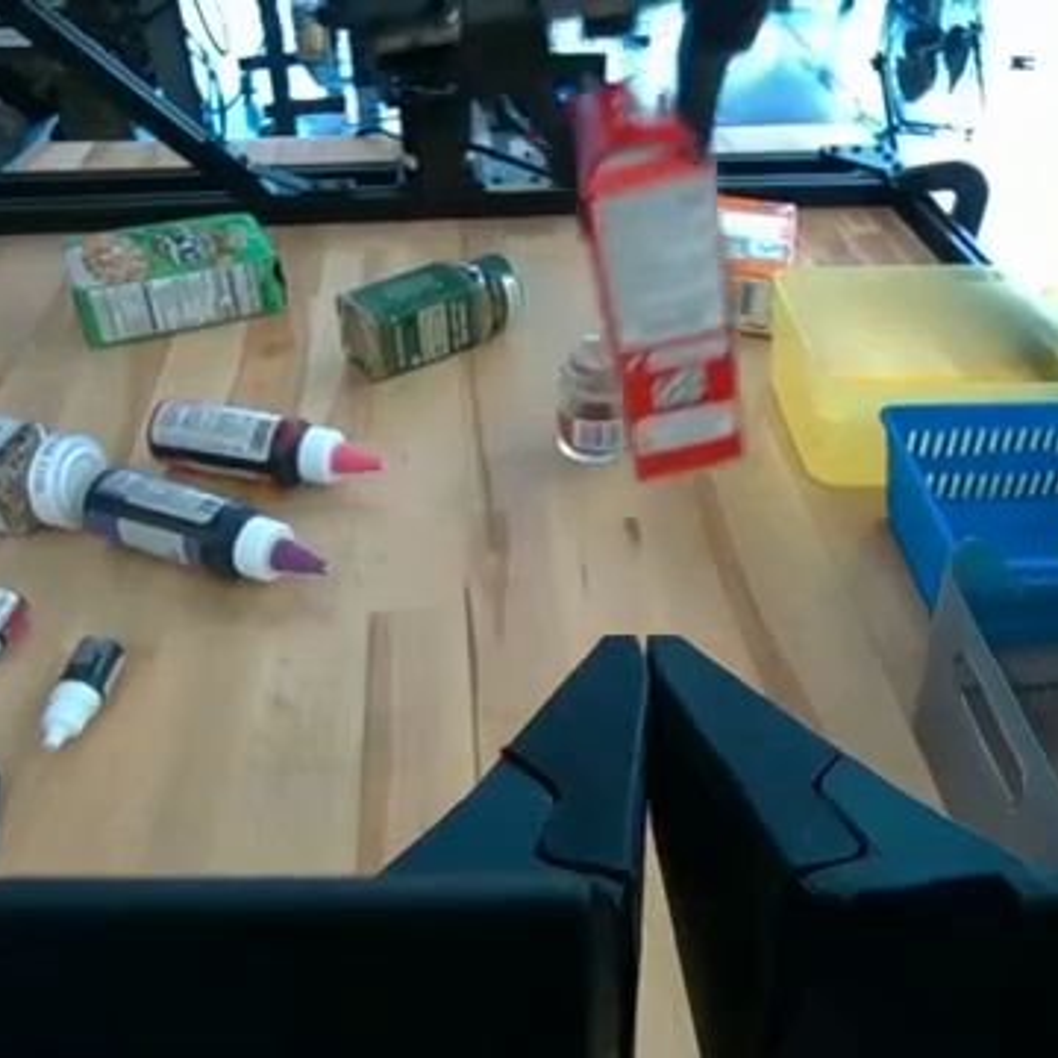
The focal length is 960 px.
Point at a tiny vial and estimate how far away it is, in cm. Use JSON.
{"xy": [95, 662], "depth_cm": 38.1}
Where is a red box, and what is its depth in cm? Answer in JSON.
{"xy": [645, 171], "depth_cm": 28.7}
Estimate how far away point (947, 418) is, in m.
0.455
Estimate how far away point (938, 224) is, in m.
0.721
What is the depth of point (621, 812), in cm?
6.6
